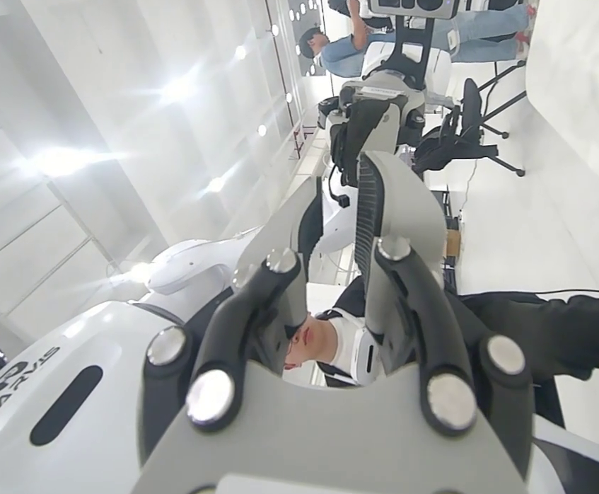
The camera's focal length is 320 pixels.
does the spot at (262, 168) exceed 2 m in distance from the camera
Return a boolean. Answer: True
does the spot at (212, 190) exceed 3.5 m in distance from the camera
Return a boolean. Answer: True
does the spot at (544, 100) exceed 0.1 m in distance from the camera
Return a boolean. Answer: True
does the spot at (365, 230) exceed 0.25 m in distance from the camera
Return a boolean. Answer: False
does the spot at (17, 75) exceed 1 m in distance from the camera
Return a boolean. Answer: True
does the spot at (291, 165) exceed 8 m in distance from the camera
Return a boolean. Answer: False
